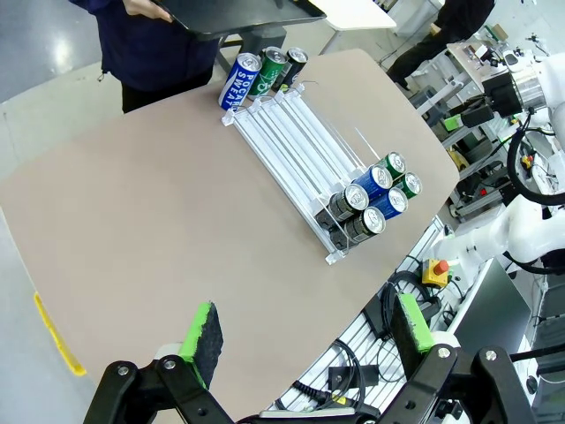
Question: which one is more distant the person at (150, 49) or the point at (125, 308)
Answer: The person at (150, 49).

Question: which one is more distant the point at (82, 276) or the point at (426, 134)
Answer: The point at (426, 134).

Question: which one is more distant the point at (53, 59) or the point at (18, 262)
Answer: The point at (53, 59).

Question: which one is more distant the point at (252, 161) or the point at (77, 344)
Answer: The point at (252, 161).

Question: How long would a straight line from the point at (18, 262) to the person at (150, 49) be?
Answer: 105.5 cm.

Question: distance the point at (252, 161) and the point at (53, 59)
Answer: 174.6 cm.

